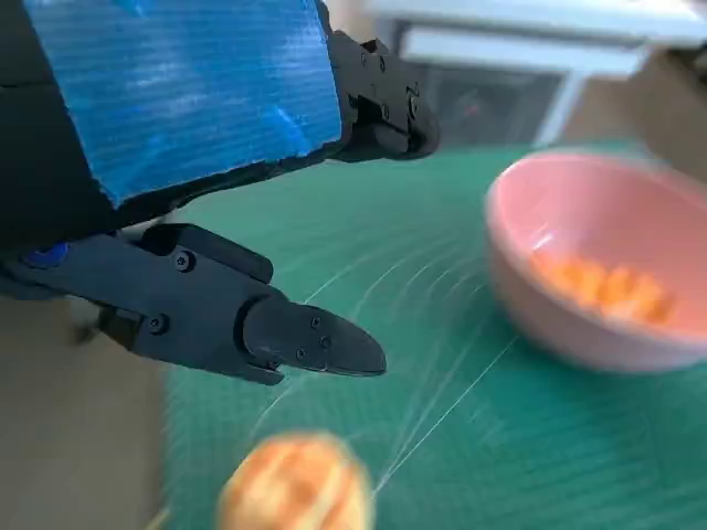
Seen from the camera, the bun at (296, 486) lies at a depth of 22.3 cm.
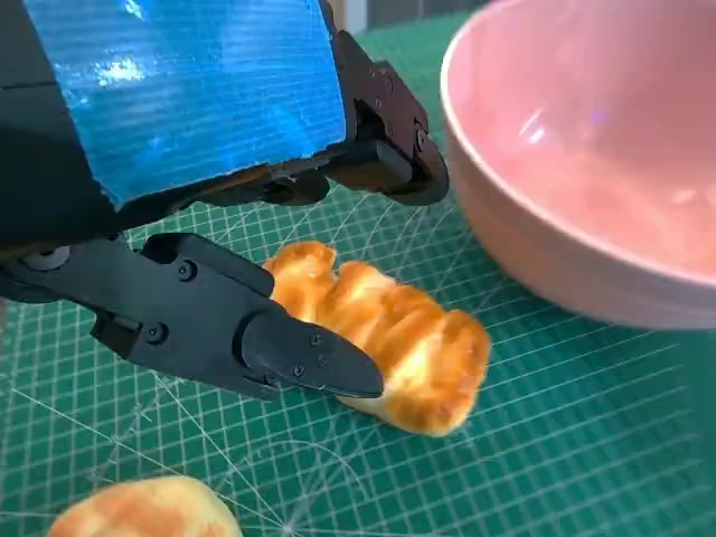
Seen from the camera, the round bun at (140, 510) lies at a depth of 14.8 cm.
